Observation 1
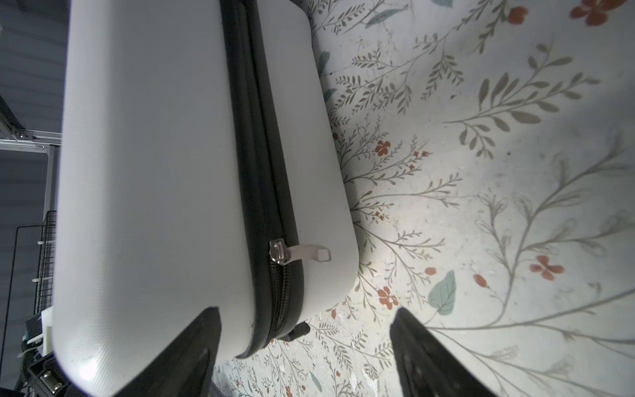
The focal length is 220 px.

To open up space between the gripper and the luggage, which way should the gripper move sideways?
Right

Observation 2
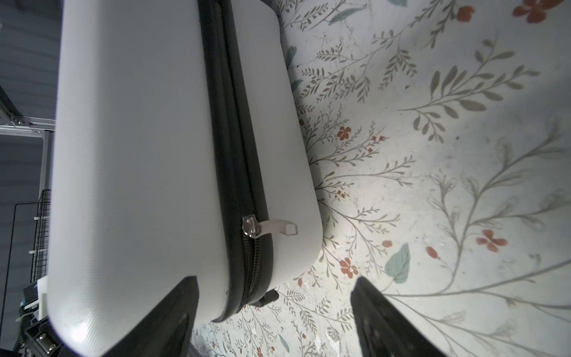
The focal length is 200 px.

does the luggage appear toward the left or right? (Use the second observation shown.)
Left

